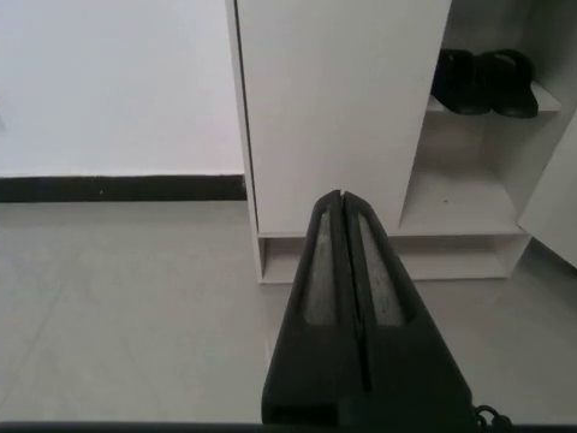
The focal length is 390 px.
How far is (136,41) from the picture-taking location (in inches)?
25.08

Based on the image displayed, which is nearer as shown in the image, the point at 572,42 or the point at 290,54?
the point at 290,54

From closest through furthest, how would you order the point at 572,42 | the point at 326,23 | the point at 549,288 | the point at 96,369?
the point at 326,23 < the point at 572,42 < the point at 96,369 < the point at 549,288

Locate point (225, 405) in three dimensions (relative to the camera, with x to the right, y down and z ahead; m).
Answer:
(-0.085, 0.256, 0.533)

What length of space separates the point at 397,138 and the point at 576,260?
1.041ft

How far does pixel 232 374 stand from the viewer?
0.566 metres

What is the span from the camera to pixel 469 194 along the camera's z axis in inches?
26.16

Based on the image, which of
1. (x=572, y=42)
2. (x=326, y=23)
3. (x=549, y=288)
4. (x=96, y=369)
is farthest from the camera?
(x=549, y=288)

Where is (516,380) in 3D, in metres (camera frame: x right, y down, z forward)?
(0.334, 0.241, 0.554)

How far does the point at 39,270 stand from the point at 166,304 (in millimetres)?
252

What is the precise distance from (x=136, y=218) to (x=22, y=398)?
1.174 ft

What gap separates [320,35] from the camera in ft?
1.296

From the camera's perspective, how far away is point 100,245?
75.3 centimetres

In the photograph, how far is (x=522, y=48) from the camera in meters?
0.612

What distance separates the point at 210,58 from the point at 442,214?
1.500ft

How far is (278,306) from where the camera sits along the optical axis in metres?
0.651

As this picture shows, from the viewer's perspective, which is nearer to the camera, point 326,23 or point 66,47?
point 326,23

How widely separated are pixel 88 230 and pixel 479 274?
0.737 m

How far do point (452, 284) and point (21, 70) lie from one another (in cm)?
81.2

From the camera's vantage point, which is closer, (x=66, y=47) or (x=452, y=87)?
(x=452, y=87)

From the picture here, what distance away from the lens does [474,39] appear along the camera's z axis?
631 millimetres

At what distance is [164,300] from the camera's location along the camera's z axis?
66.2 centimetres

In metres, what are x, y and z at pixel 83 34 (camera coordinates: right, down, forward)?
(-0.319, -0.284, 0.631)
